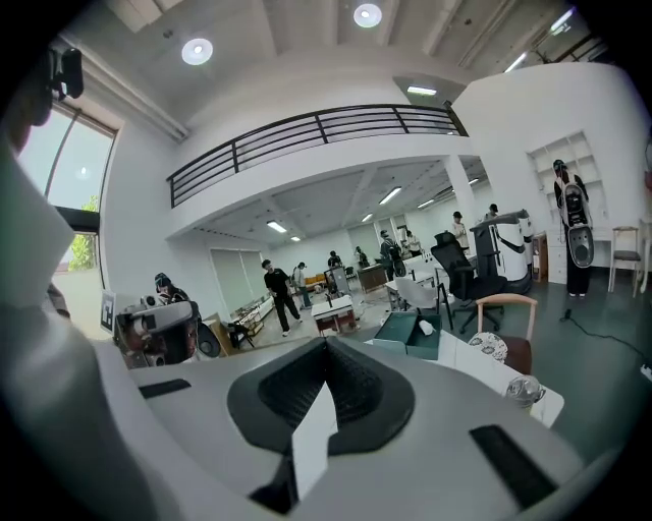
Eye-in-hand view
- What depth would a depth sensor at the camera report for pixel [432, 167] in feet? Leave out the unit.
= 9.5
- Looking at this photo, what's the depth of the box at pixel [406, 333] in feet? Leave out the unit.
= 1.8
- How much depth separates pixel [399, 268] from pixel [265, 241] in feet? Leave out the unit.
= 7.4
- Which is nearest the camera out of pixel [440, 215] and pixel [292, 131]?
= pixel [292, 131]
- Where along the depth axis is pixel [260, 218], counting from the camera in feet? Leave out the unit.
= 11.8
- Say how far pixel [432, 167] is from the box at pixel [406, 333]. Measure in feet. Leave out the unit.
= 13.4
- What's the distance from my viewpoint to pixel [308, 229] in feet? Leave out the unit.
= 17.4
